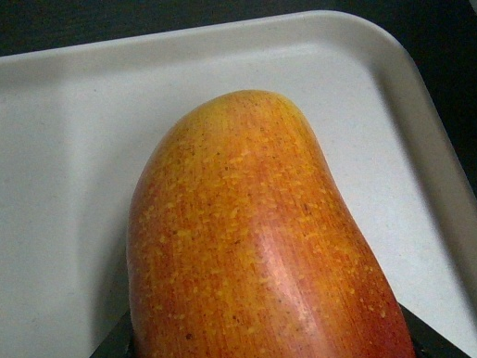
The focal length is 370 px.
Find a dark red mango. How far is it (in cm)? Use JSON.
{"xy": [268, 287], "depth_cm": 6.3}
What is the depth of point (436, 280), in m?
0.120
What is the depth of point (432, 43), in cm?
14.9
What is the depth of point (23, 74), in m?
0.132
